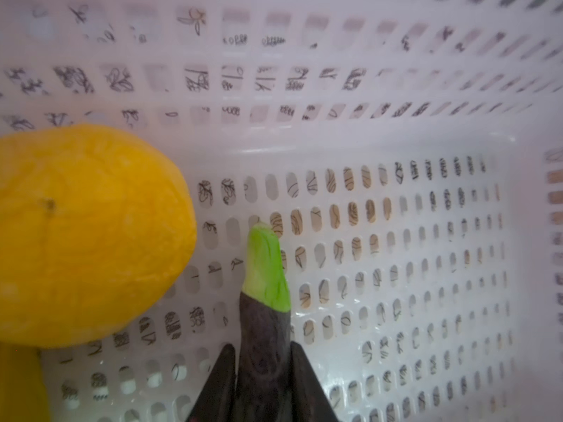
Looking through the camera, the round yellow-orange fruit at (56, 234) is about 4.5 centimeters away.
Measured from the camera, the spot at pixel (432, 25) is 7.5 centimeters away.
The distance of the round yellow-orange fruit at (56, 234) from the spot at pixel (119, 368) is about 6.5 centimeters.
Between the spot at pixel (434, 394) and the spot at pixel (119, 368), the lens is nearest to the spot at pixel (119, 368).
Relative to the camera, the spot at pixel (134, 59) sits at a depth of 6.1 centimeters.
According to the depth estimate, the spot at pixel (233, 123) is 8.7 centimeters from the camera.
